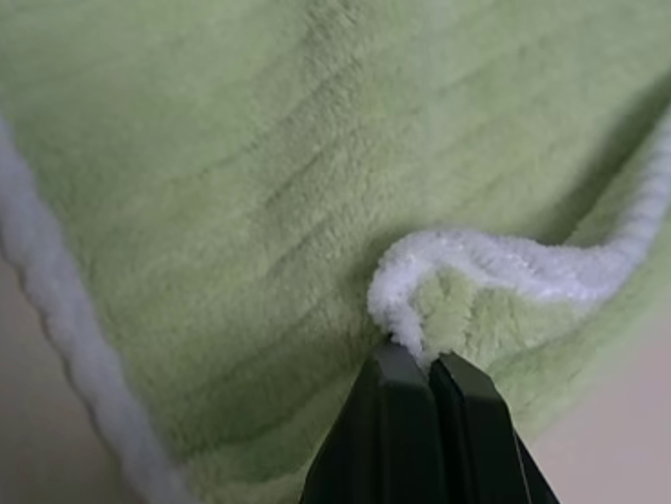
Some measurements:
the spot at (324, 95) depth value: 16.0 cm
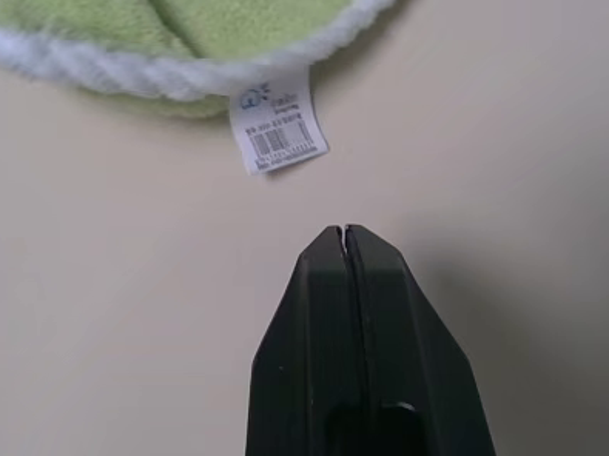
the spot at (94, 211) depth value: 18.7 cm
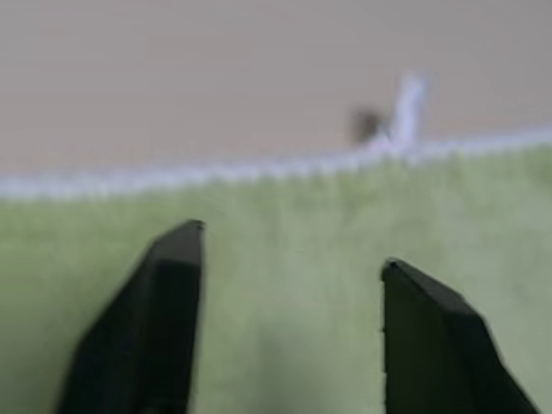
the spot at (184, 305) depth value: 9.3 cm
